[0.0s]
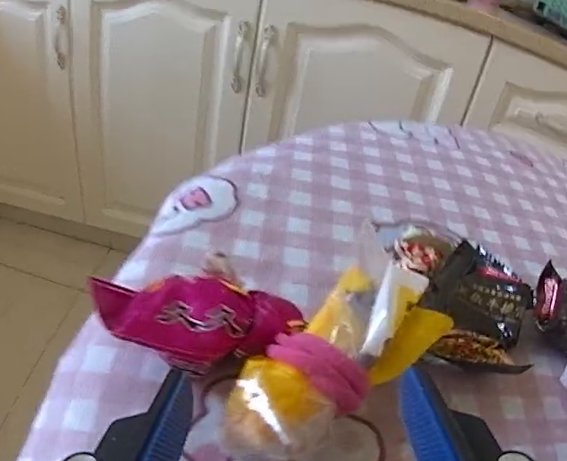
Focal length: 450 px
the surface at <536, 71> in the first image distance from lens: 70 cm
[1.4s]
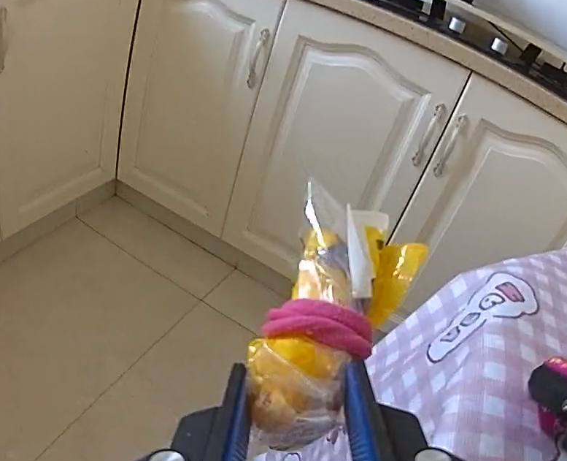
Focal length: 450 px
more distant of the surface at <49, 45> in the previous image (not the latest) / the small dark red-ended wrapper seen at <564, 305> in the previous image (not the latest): the surface at <49, 45> in the previous image (not the latest)
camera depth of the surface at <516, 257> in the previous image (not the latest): 25 cm
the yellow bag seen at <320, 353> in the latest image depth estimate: 12 cm
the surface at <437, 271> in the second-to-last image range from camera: 21 cm
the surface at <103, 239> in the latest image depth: 124 cm
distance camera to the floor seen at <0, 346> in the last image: 86 cm
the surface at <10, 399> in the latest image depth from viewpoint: 77 cm
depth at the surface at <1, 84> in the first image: 93 cm
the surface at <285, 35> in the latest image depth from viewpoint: 92 cm
